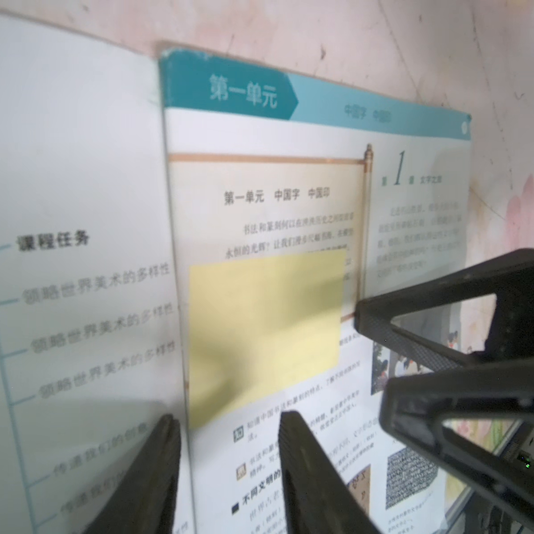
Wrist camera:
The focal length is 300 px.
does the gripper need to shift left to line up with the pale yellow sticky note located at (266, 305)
nope

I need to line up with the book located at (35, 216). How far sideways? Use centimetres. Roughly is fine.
left by 4 cm

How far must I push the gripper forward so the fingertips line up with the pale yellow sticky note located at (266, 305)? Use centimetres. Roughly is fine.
~3 cm

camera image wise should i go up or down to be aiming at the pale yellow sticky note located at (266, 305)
up

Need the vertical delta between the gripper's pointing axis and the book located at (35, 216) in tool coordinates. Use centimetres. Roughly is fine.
up by 7 cm

